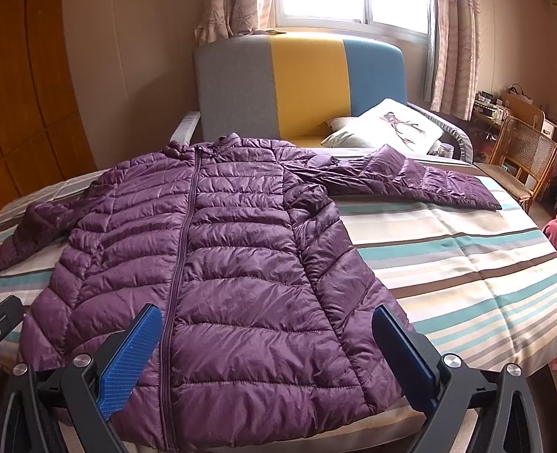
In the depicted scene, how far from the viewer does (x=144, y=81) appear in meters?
1.256

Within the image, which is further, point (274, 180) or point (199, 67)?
point (199, 67)

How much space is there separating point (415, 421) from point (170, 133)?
1752mm

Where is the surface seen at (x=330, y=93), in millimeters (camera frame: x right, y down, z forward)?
(265, -663, 1140)

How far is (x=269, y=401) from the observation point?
0.137 m

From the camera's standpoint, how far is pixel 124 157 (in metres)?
1.547

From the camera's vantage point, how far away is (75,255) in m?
0.259

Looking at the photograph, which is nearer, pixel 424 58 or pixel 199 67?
pixel 199 67

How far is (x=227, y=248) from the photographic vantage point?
25.8 cm

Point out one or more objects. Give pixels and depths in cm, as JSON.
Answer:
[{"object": "grey-yellow-blue headboard", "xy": [301, 83], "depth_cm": 110.4}, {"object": "pillow", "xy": [388, 128], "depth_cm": 85.6}]

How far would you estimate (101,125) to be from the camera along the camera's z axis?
1.380 meters

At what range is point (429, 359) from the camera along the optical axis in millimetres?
67

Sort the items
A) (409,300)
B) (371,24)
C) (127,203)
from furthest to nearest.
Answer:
(371,24), (127,203), (409,300)

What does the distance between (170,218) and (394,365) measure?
0.301 meters

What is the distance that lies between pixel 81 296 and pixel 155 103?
153.8cm

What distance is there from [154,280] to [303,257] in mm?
146

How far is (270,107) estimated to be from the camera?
114.1 cm

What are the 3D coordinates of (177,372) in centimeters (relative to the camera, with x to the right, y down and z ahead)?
(-7.1, 10.3, 15.0)
